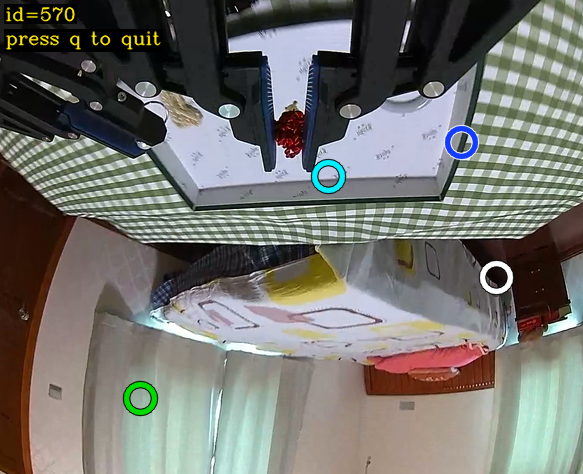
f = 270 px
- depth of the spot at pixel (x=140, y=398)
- 1182 mm.
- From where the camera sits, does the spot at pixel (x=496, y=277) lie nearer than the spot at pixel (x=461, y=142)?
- No.
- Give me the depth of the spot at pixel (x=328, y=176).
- 324 mm.
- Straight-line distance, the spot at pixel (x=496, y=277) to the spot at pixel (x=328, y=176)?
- 2297 mm.
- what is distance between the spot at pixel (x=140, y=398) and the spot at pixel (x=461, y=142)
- 1769 mm.
